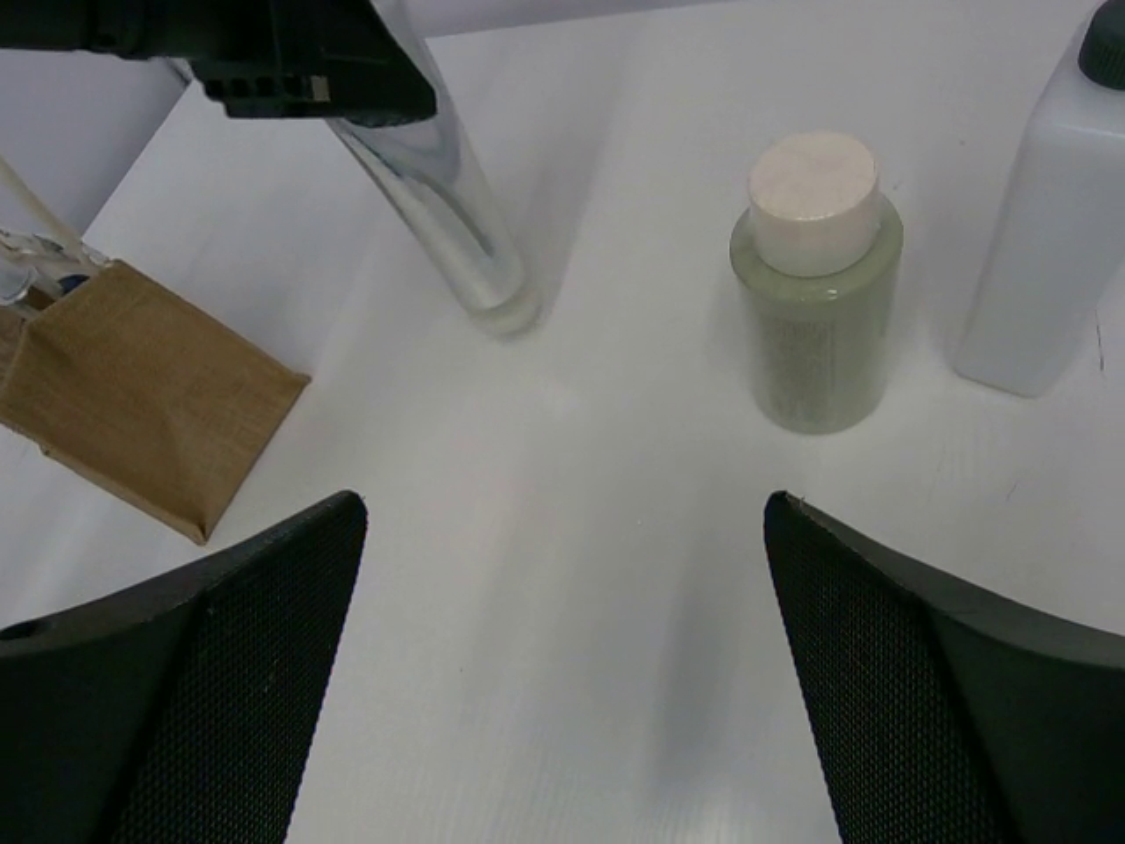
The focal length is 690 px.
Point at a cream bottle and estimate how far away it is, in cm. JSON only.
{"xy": [814, 291], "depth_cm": 27.0}
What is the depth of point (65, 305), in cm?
38.2
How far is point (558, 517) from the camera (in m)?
0.391
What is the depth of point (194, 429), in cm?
45.3
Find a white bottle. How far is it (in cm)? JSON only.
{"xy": [1048, 229], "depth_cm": 24.9}
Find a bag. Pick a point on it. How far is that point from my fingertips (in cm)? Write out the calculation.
Where the fingertips would meet: pixel (564, 505), depth ≈ 14.9 cm
Bag: pixel (150, 401), depth ≈ 42.8 cm
Forward = object depth - fingertip depth = 42.8 - 14.9 = 27.9 cm
Right of the fingertips ≈ -26.3 cm
Down from the fingertips ≈ -3.3 cm
Distance = sqrt(forward^2 + right^2 + down^2) = sqrt(27.9^2 + (-26.3)^2 + (-3.3)^2) = 38.5 cm
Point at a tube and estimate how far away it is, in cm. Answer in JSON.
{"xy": [450, 220], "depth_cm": 37.9}
